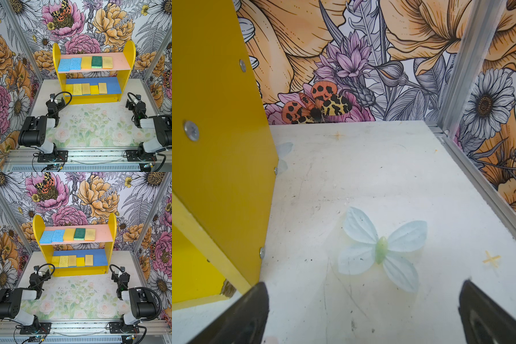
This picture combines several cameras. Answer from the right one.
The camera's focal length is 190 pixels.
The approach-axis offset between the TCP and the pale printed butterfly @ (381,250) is 10.0 centimetres.
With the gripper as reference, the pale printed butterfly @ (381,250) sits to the right.
